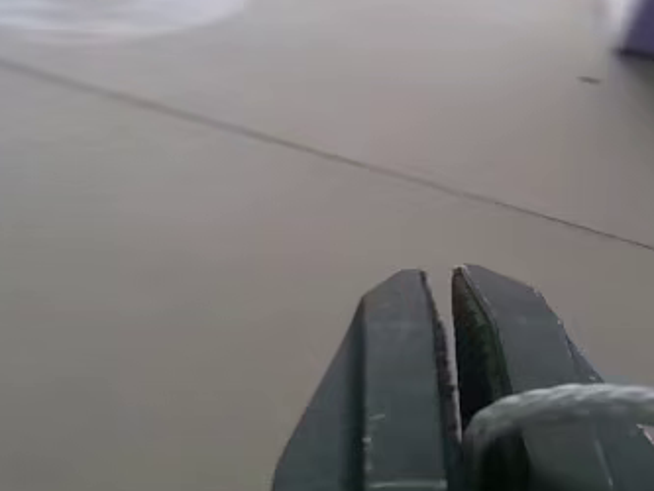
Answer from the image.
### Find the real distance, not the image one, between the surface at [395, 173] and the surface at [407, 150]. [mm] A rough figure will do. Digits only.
13

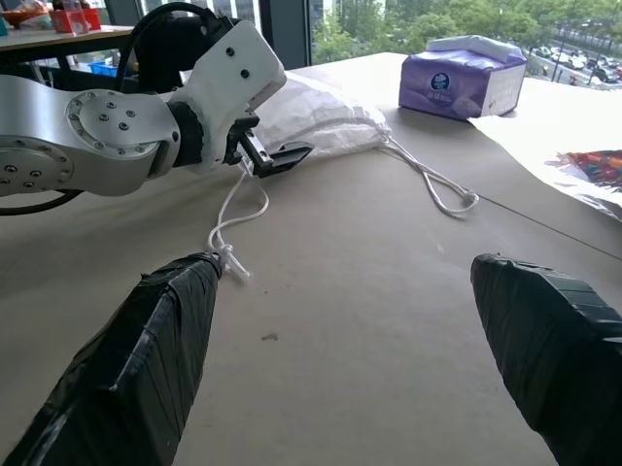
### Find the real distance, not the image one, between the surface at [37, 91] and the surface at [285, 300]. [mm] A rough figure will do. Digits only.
181

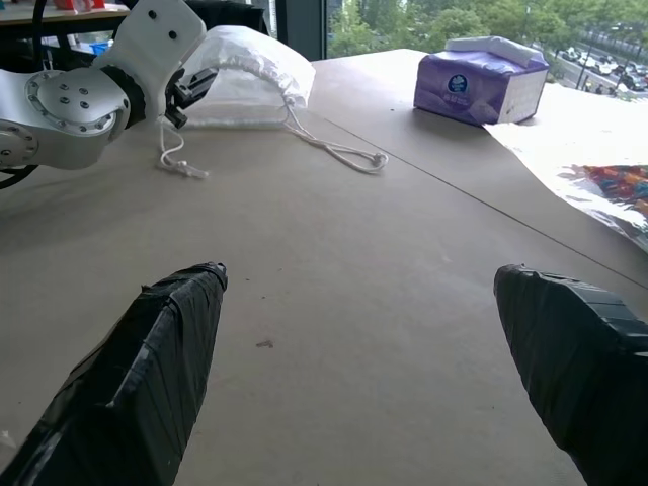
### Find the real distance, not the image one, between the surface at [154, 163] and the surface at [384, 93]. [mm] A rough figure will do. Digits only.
332

